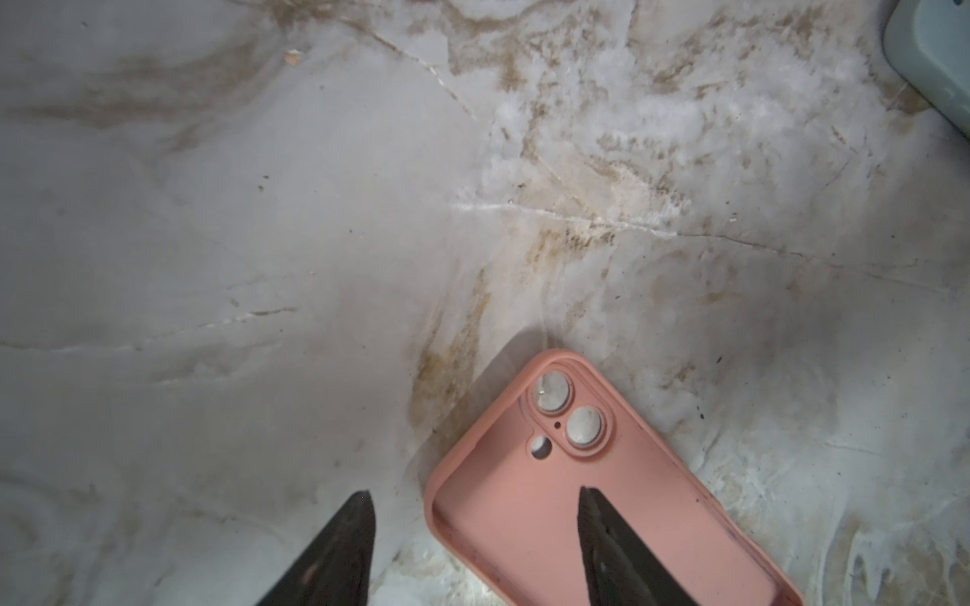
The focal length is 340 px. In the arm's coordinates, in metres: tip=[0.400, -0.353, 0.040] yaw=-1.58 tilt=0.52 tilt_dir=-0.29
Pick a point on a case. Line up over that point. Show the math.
Case: pixel (524, 524)
Where the gripper would land: (463, 474)
Offset right in the picture ≈ 0.023 m
Offset up in the picture ≈ -0.019 m
Picture right, in the arm's axes = (cos(yaw), sin(yaw)) = (cos(-1.58), sin(-1.58)) = (-0.009, -1.000)
Picture up, in the arm's axes = (-sin(yaw), cos(yaw)) = (1.000, -0.009)
Move = offset right · picture right + offset up · picture up = 0.023 · (-0.009, -1.000) + (-0.019) · (1.000, -0.009) = (-0.019, -0.023) m
Goal = tip + move = (0.400, -0.353) + (-0.019, -0.023) = (0.381, -0.376) m
Distance to move = √((-0.019)² + (-0.023)²) = 0.030 m
Lined up before the move (within 0.02 m)? 0.030 ≥ 0.02, so no
